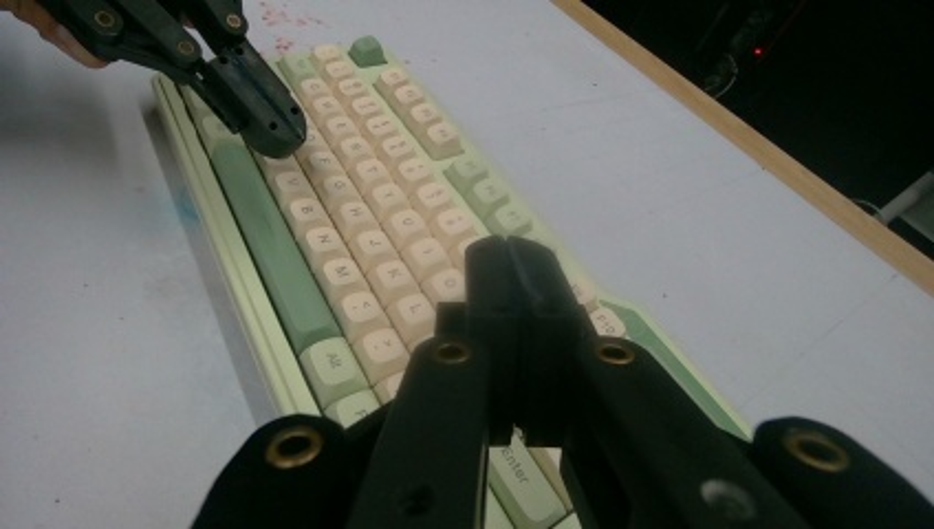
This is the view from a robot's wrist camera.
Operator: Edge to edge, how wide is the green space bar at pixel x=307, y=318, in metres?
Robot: 0.016 metres
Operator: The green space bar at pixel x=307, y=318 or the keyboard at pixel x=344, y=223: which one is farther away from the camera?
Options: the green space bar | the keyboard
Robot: the keyboard
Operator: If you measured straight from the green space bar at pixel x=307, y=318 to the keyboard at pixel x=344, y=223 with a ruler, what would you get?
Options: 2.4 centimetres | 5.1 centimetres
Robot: 5.1 centimetres
